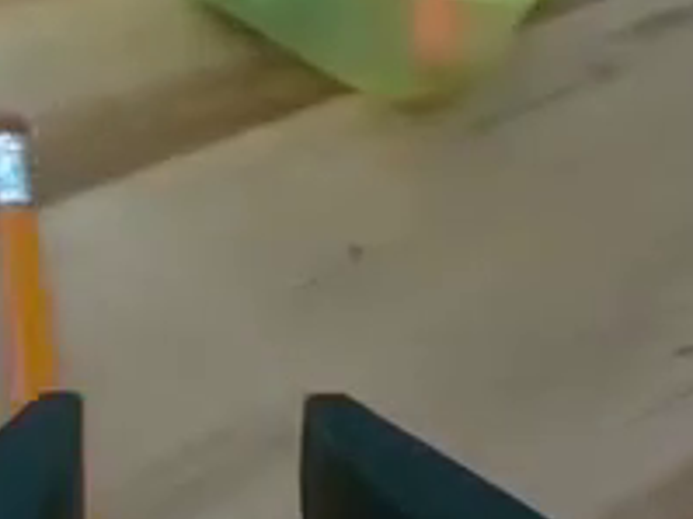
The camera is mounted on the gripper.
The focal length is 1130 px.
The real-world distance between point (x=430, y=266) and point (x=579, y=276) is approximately 3 cm.
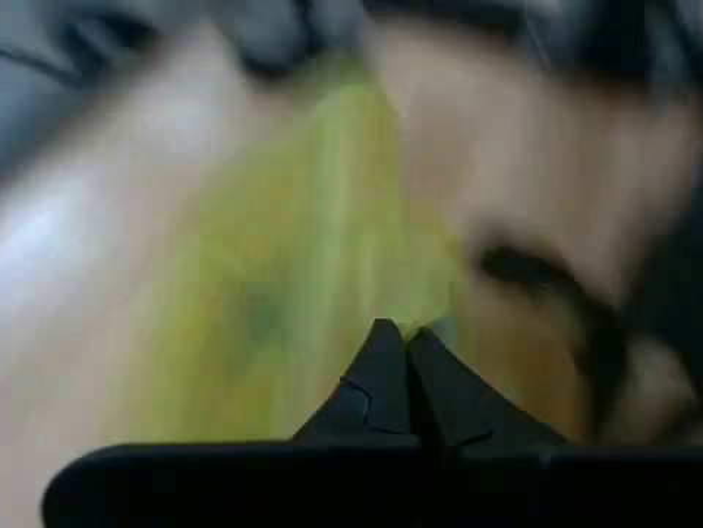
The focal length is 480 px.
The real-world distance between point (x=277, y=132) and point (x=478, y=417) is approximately 35 cm.
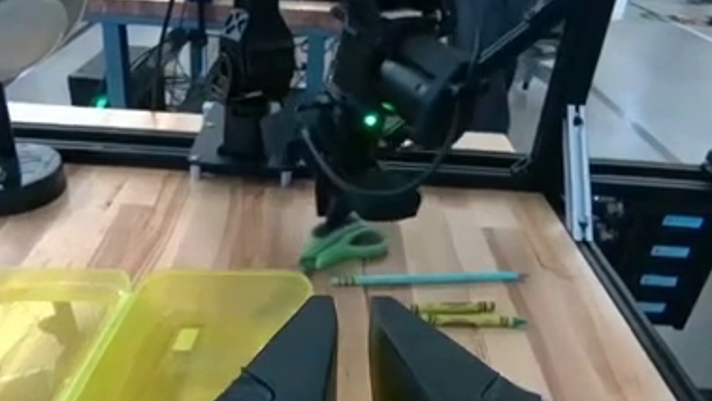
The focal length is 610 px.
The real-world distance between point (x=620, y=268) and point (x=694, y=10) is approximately 539 cm.
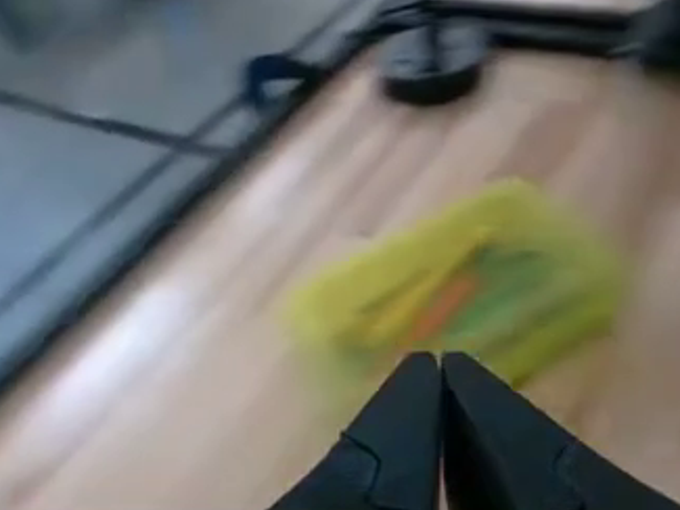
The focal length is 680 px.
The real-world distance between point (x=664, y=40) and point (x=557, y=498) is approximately 73 cm.
